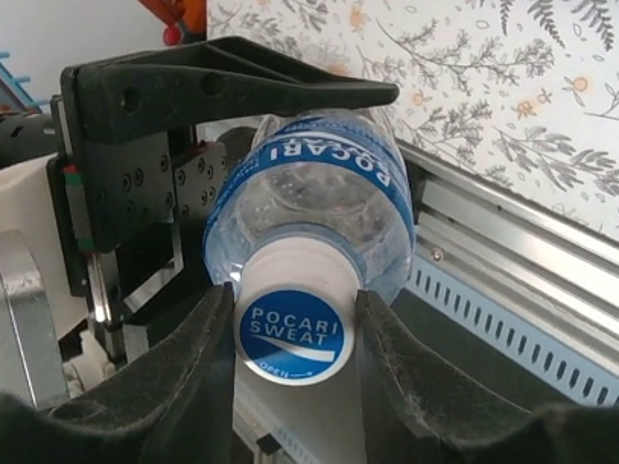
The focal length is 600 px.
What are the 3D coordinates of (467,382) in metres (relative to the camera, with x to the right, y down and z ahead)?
(0.023, 0.021, 0.086)

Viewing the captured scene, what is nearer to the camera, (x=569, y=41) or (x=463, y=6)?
(x=569, y=41)

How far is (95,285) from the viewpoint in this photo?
0.208 m

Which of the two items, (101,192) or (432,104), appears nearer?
(101,192)

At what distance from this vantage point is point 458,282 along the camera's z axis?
0.506 metres

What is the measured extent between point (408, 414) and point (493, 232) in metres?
0.413

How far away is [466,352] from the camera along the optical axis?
522mm

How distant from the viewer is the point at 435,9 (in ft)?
1.459

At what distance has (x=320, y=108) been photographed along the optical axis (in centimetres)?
22.0

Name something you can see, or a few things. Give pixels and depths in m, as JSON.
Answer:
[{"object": "squat bottle", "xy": [311, 186], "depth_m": 0.163}, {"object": "white cap", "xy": [292, 336], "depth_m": 0.136}]

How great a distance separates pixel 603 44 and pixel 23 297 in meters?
0.350

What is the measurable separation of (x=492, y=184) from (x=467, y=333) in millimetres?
138

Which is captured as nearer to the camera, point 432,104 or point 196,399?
point 196,399

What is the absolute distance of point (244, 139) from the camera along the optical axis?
48.7 centimetres

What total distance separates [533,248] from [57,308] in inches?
13.62

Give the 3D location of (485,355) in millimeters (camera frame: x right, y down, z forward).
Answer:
(148, 104, 505)

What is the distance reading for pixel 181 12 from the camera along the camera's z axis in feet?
2.435

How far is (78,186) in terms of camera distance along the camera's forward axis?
0.622ft
